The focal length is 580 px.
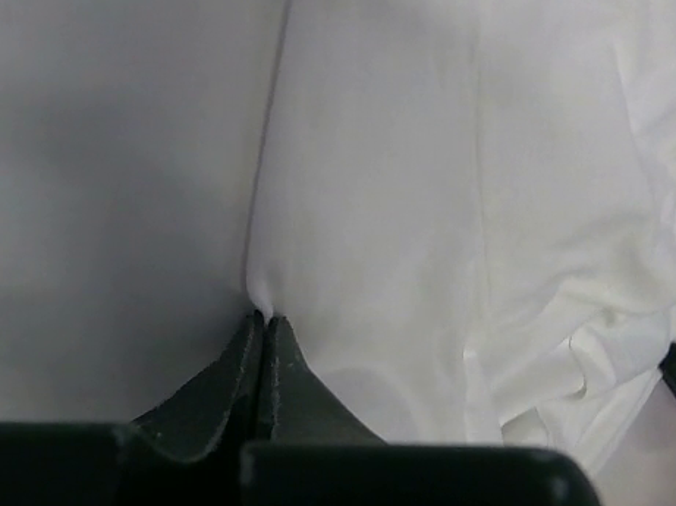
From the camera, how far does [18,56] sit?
0.10m

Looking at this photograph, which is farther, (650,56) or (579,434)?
(579,434)

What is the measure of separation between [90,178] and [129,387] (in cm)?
5.4

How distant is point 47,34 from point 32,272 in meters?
0.05

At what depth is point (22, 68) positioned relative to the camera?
0.10m

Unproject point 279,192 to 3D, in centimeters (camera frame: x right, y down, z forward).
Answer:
(-1.4, -1.5, 14.0)

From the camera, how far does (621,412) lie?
283 mm

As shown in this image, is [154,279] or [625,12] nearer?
[154,279]

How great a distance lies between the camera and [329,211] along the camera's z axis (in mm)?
151

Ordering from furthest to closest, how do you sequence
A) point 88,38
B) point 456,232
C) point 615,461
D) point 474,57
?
1. point 615,461
2. point 456,232
3. point 474,57
4. point 88,38

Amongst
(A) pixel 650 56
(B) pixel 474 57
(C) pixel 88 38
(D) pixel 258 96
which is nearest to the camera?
(C) pixel 88 38

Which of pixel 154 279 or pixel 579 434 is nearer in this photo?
pixel 154 279

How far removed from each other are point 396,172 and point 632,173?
105 mm

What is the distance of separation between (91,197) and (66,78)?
0.02 metres

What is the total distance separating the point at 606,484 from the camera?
33.5 cm

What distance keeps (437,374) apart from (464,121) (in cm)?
8.5

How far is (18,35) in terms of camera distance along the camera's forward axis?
0.10m

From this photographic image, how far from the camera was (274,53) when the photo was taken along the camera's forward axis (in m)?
0.13

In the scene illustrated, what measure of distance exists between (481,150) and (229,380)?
11.3 cm

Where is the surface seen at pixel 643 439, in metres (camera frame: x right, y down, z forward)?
(0.173, 0.106, 0.338)

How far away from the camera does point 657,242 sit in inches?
9.36

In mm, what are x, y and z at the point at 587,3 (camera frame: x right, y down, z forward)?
(74, -74, 177)

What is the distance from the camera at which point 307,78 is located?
13.3 cm
